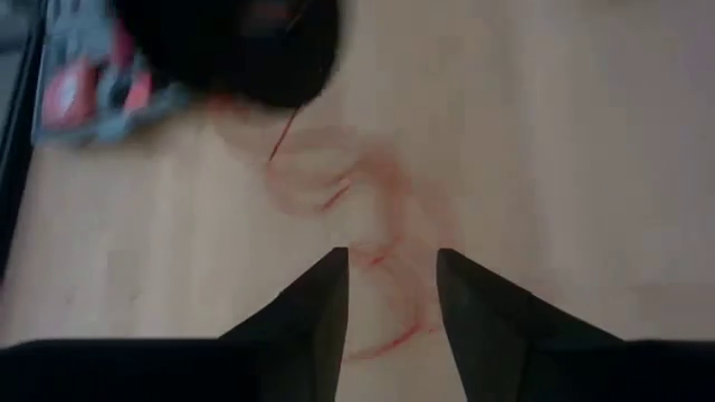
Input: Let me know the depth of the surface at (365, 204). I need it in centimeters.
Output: 25.7 centimeters
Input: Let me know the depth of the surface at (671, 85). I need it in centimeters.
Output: 21.9 centimeters
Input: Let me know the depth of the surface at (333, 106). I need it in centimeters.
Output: 28.3 centimeters
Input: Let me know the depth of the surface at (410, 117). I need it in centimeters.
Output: 26.3 centimeters
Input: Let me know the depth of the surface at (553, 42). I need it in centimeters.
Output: 24.6 centimeters
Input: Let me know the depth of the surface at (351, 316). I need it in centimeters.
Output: 24.2 centimeters
